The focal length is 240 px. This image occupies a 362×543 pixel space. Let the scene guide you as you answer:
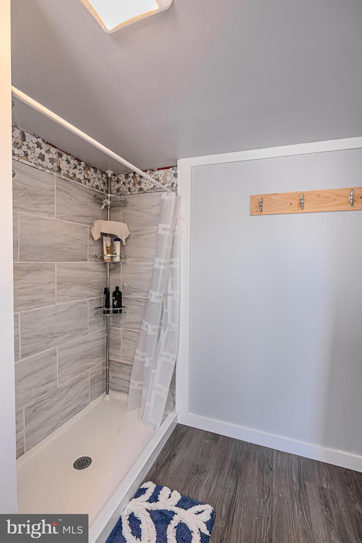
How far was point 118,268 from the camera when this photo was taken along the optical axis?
215 cm

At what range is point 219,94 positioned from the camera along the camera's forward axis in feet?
3.59

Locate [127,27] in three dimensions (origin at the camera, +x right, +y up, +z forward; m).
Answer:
(-0.18, 0.80, 0.78)

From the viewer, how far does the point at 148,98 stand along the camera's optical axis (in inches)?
44.3

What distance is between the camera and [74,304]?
5.97ft

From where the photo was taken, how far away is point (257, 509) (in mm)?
1242

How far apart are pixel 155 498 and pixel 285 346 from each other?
116 centimetres

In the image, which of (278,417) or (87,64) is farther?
(278,417)

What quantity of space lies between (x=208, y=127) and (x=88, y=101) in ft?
2.13

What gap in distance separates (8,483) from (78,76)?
146 cm

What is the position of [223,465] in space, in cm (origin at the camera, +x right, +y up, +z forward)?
(27, -124, 151)

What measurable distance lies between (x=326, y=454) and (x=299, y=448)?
16 centimetres

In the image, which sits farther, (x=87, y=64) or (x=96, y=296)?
(x=96, y=296)

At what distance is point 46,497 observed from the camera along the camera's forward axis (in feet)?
4.10

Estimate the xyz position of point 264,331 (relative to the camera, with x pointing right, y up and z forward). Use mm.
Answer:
(590, -421, 1657)

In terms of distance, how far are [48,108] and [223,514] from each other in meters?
2.28

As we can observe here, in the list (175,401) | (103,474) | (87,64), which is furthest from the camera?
(175,401)

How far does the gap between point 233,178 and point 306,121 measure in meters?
0.54

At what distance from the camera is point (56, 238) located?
5.43 ft

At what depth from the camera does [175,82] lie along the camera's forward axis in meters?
1.03

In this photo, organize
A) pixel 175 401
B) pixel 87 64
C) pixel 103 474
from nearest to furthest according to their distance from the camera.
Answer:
pixel 87 64
pixel 103 474
pixel 175 401

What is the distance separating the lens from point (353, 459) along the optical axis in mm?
1484

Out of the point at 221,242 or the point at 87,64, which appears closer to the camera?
the point at 87,64
